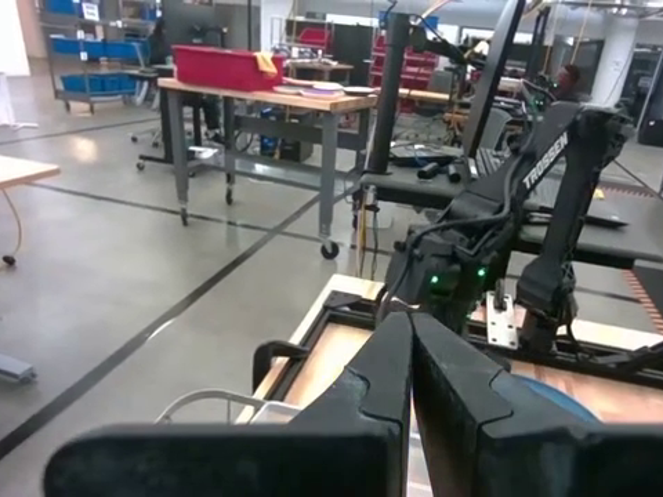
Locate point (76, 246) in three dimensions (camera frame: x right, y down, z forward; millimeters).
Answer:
(-1539, -12, 2844)

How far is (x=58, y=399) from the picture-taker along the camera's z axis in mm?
1721

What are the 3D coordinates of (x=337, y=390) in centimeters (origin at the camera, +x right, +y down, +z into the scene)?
(0.1, 2.1, 6.6)

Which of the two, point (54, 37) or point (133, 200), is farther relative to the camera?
point (54, 37)

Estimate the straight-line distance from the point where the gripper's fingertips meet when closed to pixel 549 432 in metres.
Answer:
0.07

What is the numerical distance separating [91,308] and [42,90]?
4730mm

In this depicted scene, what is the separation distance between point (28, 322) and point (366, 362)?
2501 mm

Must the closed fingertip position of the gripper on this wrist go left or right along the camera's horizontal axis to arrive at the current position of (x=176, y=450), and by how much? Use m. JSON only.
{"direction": "left", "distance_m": 0.032}

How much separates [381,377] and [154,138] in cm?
534.6

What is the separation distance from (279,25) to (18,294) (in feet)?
12.86

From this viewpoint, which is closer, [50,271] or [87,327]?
[87,327]

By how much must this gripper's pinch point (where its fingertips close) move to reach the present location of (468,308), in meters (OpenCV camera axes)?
(0.145, 0.052, 0.413)

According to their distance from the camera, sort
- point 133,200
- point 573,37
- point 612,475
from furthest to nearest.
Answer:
1. point 573,37
2. point 133,200
3. point 612,475

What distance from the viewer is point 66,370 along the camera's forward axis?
1860 mm

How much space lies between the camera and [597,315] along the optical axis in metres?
2.44

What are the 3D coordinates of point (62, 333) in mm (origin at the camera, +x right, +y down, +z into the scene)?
(-1187, 378, 2079)

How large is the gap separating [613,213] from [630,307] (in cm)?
172.4

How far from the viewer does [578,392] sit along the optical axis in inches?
25.87

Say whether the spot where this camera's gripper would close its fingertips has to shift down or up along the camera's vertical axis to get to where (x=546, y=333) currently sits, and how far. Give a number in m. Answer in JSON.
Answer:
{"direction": "down", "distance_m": 0.120}

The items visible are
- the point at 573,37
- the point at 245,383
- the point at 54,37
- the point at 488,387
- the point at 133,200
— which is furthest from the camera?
the point at 54,37

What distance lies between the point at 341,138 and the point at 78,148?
10.142ft

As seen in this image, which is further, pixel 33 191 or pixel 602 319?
pixel 33 191

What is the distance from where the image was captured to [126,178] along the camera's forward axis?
158.13 inches

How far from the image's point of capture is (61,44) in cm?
513.8

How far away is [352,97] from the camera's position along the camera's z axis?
263.1 centimetres

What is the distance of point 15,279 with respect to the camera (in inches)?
97.03

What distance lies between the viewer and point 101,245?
2865 mm
